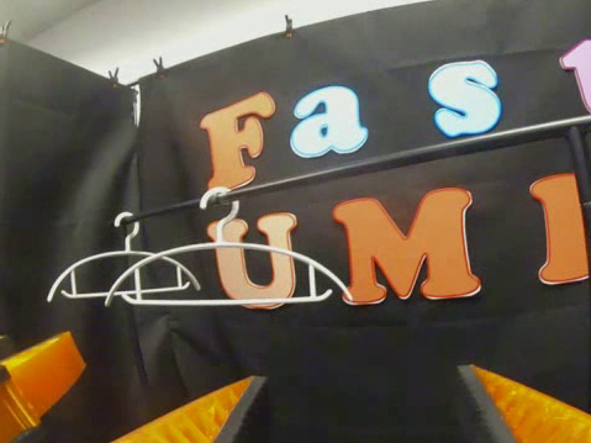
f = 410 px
i need the depth for the spot at pixel (302, 116)
Answer in a sentence.
From where the picture was taken, the spot at pixel (302, 116) is about 4.0 feet away.
Quick one: depth of the spot at pixel (368, 46)? Answer in a sentence.
Along the camera's viewing axis, the spot at pixel (368, 46) is 3.7 feet out.
How far do you reckon the spot at pixel (175, 402) is from the spot at pixel (526, 106)? Answer in a sentence.
As the crow flies, the spot at pixel (175, 402) to the spot at pixel (526, 106) is 5.5 feet.
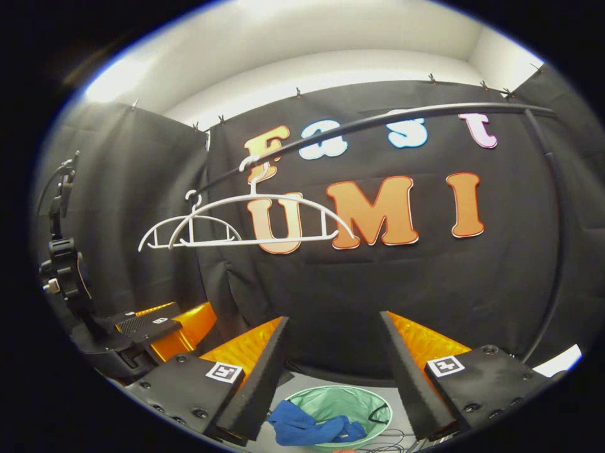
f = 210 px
i need the depth for the pale floor at pixel (308, 383)
Answer in a sentence.
From where the picture was taken, the pale floor at pixel (308, 383) is about 3.4 feet away.
Quick one: depth of the dark curved rail at pixel (403, 117)? Answer in a sentence.
Along the camera's viewing axis, the dark curved rail at pixel (403, 117) is 0.7 feet out.
How far do you reckon the pale floor at pixel (308, 383) is from the dark curved rail at pixel (403, 117)? Answer in a sentence.
As the crow flies, the pale floor at pixel (308, 383) to the dark curved rail at pixel (403, 117) is 5.5 feet.
